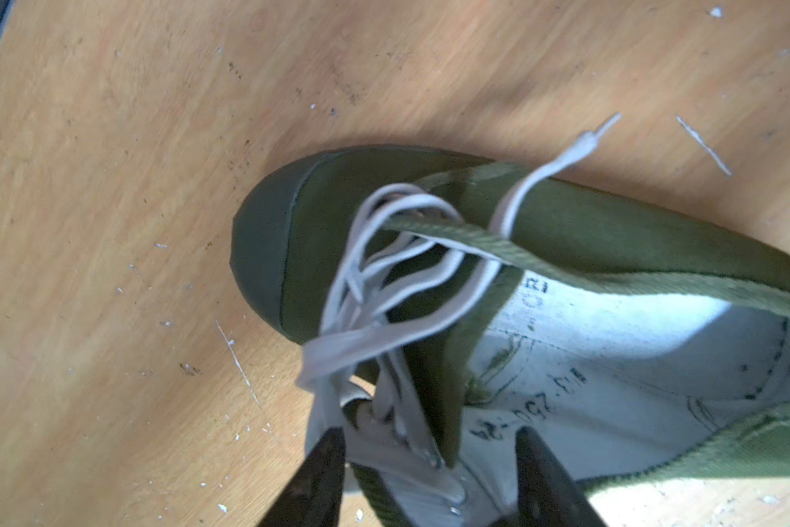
Q: What's the sideways correction so the jaws line up with the green shoe @ x=601, y=321 in millimeters? No need to be exact.
A: 76 mm to the right
Q: how far do the fingers have to go forward to get to the green shoe @ x=601, y=321
(Unit: millimeters) No need to be exact.
A: 54 mm
